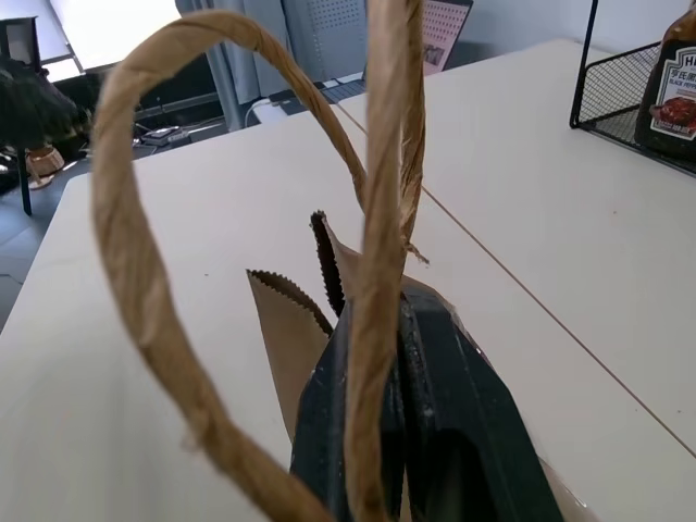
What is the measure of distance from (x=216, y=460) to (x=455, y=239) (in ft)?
1.002

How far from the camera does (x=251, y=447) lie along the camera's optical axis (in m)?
0.076

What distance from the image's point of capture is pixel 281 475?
0.202 ft

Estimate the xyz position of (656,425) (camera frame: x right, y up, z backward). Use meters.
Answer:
(0.159, -0.083, -0.215)

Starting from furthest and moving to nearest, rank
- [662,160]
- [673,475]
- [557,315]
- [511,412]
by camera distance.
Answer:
[662,160] > [557,315] > [673,475] > [511,412]

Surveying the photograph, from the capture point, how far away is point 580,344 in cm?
26.2

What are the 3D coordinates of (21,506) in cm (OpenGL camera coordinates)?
(-18.3, -13.8, -23.9)

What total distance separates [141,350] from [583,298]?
11.24 inches

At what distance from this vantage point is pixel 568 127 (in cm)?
47.4

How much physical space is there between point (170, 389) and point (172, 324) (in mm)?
13

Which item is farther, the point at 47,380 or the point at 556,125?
the point at 556,125

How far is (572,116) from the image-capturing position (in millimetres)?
460

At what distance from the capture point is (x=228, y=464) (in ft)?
0.246

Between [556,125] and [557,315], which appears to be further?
[556,125]

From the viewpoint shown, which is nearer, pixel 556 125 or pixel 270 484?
pixel 270 484

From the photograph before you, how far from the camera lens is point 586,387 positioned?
0.777 ft

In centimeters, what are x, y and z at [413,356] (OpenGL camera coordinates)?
(1.1, -1.5, -6.8)

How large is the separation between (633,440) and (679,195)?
0.817 ft

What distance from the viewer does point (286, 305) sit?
12.3 centimetres

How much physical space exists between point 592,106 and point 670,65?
0.391 ft

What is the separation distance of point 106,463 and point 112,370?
0.077 meters

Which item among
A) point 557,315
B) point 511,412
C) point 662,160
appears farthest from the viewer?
point 662,160

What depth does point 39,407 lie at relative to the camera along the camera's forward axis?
0.293m
